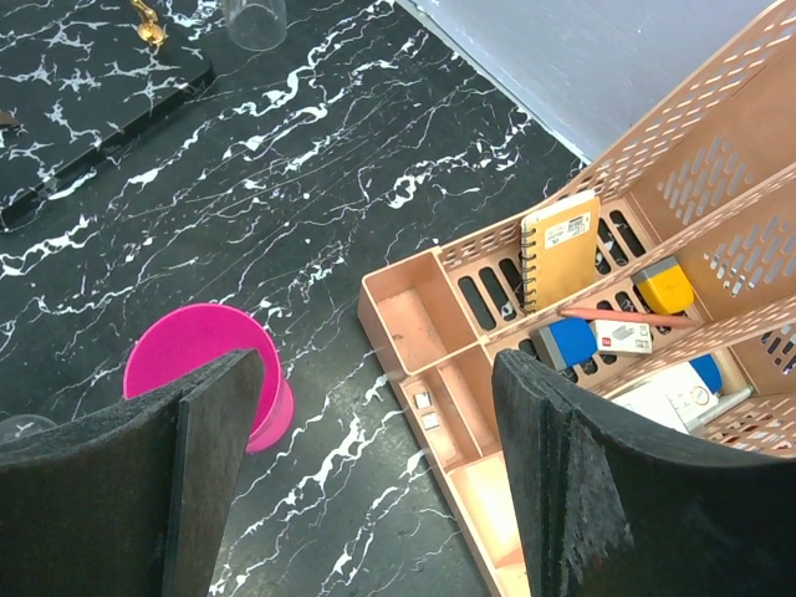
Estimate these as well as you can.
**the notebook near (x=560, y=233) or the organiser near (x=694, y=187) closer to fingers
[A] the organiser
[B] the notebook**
[B]

